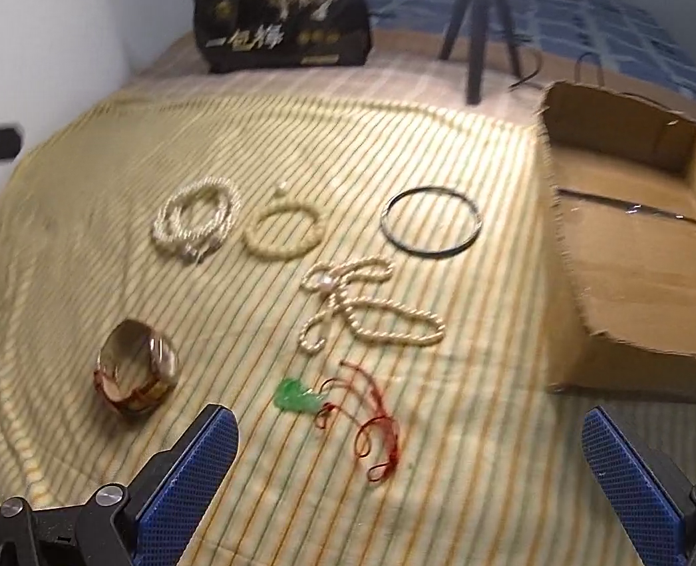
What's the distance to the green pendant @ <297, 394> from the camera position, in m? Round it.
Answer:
0.21 m.
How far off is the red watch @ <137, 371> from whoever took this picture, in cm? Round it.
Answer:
24 cm.
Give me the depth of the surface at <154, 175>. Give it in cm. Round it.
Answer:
36 cm.
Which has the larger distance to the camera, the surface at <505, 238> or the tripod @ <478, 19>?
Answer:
The tripod @ <478, 19>.
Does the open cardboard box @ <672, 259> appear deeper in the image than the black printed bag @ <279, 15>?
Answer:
No.
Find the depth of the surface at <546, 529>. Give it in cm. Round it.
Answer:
15 cm.
